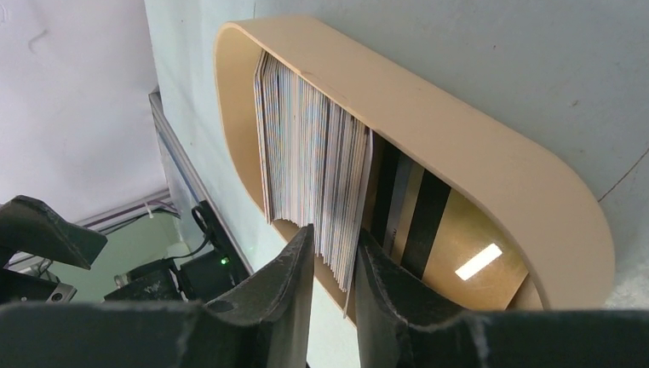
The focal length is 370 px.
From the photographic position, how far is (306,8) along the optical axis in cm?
18.3

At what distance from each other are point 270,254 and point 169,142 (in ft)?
1.057

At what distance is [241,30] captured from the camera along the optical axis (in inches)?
6.05

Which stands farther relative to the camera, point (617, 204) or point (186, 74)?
point (186, 74)

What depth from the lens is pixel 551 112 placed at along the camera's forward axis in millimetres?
104

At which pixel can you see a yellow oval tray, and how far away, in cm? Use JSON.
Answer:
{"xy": [484, 147], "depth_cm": 9.8}

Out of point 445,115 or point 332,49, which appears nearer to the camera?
point 445,115

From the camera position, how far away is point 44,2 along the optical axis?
0.430m

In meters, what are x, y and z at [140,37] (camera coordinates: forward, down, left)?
(0.523, -0.206, 0.258)

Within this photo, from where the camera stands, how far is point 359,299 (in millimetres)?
110

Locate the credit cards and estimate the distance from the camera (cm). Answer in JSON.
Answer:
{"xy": [313, 147], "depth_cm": 14.9}

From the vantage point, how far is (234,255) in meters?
0.493

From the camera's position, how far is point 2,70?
46.1cm

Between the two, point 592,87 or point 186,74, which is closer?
point 592,87

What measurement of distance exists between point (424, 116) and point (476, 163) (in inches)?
0.93

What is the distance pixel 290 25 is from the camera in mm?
158

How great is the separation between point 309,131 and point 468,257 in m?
0.078

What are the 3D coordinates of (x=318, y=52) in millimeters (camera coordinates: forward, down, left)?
(138, -49, 2)

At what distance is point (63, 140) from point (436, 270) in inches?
25.09
